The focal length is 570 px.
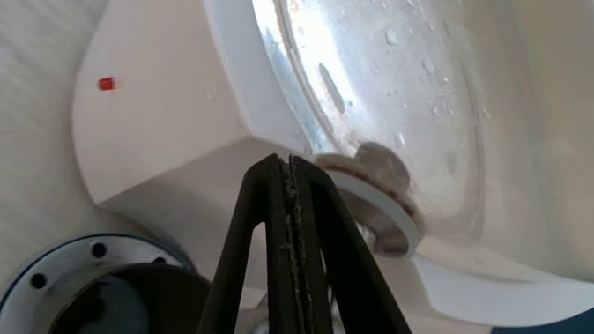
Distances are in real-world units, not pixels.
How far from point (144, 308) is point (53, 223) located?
0.496 ft

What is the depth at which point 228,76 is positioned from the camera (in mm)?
132

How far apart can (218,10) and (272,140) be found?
0.109ft

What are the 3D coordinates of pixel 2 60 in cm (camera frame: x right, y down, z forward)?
(-16.9, -6.2, 31.4)

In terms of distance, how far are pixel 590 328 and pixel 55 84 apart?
96.0 cm

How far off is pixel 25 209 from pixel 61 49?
97 mm

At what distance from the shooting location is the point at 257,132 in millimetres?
131

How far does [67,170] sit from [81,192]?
0.015 metres

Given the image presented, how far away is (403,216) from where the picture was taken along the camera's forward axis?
0.432 feet

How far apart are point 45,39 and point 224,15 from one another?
23.6 centimetres

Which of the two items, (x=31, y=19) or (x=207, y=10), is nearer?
(x=207, y=10)

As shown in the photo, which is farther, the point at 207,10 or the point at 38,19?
the point at 38,19

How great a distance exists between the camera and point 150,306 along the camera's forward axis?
19.6 cm

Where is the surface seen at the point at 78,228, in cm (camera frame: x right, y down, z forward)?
(-12.9, 3.6, 32.3)

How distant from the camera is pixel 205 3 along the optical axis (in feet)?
0.438

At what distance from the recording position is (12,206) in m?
0.308

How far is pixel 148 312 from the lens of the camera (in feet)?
0.641

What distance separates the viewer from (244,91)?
0.132m

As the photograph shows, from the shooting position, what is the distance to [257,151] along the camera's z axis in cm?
13.7

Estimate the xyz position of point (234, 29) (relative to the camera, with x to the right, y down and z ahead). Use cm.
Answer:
(-1.5, -3.2, 13.4)
